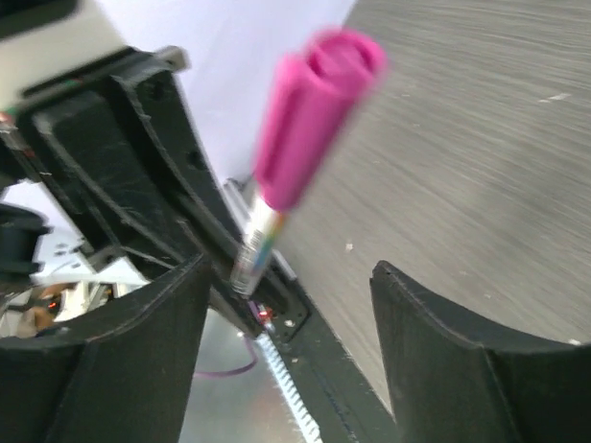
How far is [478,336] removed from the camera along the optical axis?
7.1cm

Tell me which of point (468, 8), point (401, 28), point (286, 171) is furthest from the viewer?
point (401, 28)

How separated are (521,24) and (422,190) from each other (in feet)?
0.71

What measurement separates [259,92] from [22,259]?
19.77 inches

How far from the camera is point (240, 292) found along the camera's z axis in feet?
0.54

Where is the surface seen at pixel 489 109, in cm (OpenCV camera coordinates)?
(22.4, -12.9, 42.8)

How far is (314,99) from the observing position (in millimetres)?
65

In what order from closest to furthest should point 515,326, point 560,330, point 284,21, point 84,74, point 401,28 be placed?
point 84,74 → point 560,330 → point 515,326 → point 401,28 → point 284,21

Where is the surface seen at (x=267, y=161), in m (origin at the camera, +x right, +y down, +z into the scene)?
(-0.006, -0.013, 0.084)

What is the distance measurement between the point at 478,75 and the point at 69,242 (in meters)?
0.53

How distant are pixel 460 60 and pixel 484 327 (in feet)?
1.59

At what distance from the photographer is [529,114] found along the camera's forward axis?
0.39m

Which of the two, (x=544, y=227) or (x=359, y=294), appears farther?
(x=359, y=294)

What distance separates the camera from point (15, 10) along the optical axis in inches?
4.96

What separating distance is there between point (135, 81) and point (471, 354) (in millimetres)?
142

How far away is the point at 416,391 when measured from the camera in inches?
3.63

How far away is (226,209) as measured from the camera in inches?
6.71

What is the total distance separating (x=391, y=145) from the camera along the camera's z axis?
20.54 inches

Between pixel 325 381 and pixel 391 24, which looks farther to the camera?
pixel 391 24

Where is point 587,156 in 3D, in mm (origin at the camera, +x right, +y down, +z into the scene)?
(272, -60, 344)

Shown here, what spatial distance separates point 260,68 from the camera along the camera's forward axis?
0.72 m

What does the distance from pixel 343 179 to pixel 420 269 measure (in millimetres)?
194
